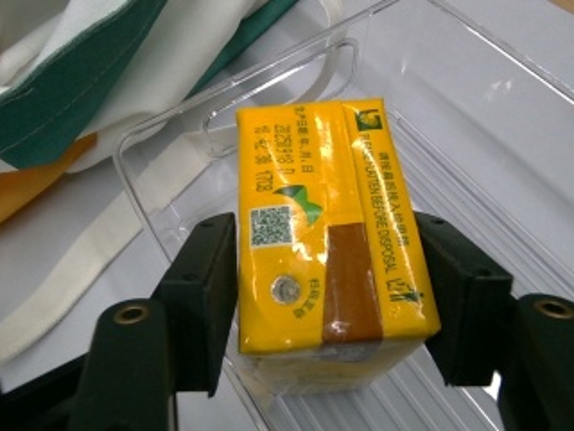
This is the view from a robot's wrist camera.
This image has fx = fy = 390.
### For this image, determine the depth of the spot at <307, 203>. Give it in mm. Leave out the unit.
79

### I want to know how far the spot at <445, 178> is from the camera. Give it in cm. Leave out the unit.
22.5

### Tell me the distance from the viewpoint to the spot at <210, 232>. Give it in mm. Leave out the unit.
88

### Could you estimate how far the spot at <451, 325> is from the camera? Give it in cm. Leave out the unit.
7.1

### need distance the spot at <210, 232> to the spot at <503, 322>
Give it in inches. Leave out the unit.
2.4

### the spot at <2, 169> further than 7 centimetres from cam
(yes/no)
yes

